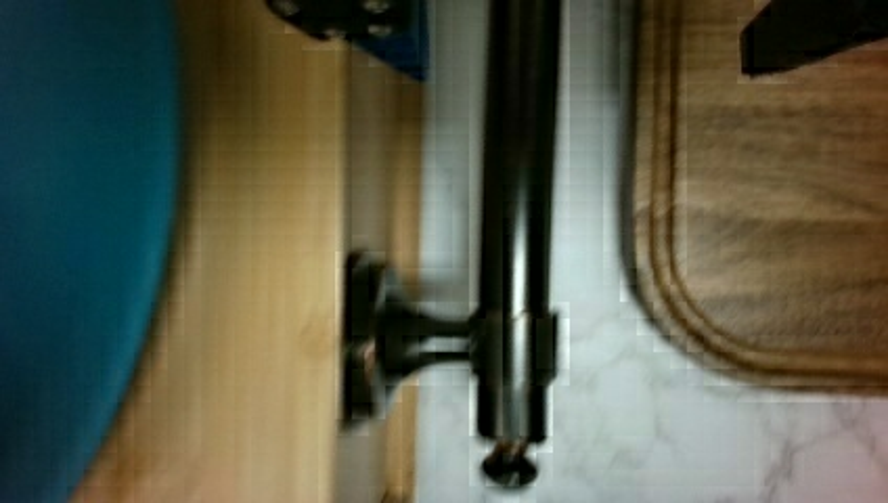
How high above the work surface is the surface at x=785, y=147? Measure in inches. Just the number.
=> 0.6
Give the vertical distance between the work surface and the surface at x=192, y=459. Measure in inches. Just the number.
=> 5.2
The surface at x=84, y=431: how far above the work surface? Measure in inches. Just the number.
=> 5.9
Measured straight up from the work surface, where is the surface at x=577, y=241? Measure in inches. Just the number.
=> 0.0
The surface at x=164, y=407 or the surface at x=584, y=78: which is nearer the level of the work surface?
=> surface at x=584, y=78
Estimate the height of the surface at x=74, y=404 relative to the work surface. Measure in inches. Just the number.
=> 5.8
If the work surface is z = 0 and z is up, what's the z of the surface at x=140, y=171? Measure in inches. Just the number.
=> 5.8
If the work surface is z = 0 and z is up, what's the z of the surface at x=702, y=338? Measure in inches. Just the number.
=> 0.6
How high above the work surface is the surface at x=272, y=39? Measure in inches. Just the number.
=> 5.1
